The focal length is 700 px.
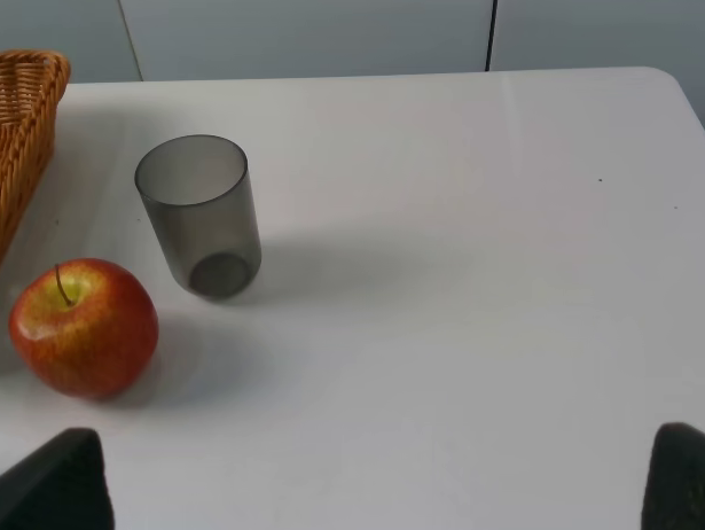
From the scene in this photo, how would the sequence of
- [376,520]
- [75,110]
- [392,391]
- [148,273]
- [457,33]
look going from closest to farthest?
[376,520] → [392,391] → [148,273] → [75,110] → [457,33]

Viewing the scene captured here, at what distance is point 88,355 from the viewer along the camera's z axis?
15.76 inches

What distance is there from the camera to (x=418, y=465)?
0.405 m

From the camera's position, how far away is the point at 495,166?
576 mm

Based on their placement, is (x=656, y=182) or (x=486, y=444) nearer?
(x=486, y=444)

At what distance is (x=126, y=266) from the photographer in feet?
1.696

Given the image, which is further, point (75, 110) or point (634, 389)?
point (75, 110)

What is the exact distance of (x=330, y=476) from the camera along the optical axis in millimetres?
402

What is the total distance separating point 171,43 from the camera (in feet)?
2.811

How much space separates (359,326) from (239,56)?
0.517 m

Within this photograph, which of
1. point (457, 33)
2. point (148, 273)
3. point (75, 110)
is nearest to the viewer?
point (148, 273)

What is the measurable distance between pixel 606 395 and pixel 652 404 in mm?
27

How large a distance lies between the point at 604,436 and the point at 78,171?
1.494 ft

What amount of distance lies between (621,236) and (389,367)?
0.681 ft

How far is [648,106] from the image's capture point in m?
0.626

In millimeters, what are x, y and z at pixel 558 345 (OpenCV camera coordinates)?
(134, 53, 456)

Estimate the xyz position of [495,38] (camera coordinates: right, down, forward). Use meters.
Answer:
(0.169, -0.268, 0.832)

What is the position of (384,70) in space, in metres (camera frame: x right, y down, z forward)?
(0.040, -0.242, 0.872)

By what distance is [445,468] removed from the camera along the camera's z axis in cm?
40.2

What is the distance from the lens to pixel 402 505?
1.276 feet

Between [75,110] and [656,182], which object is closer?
[656,182]

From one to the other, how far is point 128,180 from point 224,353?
0.671 ft

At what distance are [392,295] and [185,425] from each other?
0.162m
